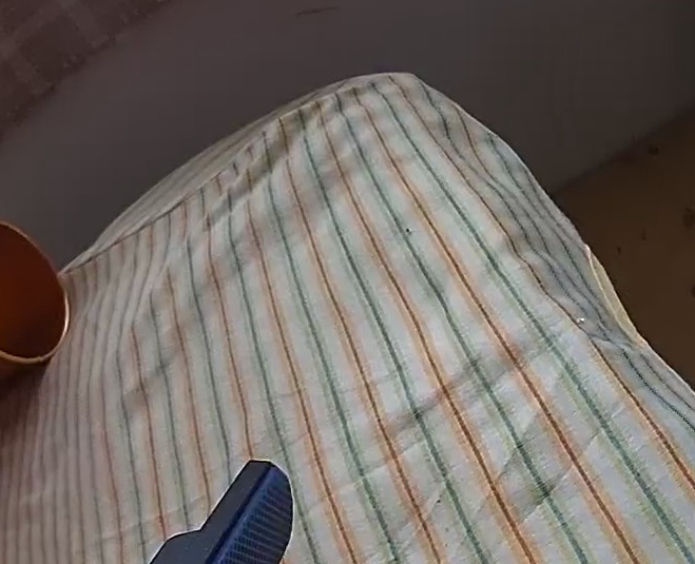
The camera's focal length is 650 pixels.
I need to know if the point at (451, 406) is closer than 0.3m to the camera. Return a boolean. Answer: True
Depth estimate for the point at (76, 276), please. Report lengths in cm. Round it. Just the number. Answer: 30
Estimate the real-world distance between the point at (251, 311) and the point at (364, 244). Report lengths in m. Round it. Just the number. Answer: 0.04
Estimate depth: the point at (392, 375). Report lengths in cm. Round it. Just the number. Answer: 17
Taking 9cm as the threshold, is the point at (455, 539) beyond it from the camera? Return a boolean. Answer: True
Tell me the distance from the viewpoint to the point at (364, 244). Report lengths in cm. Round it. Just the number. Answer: 21
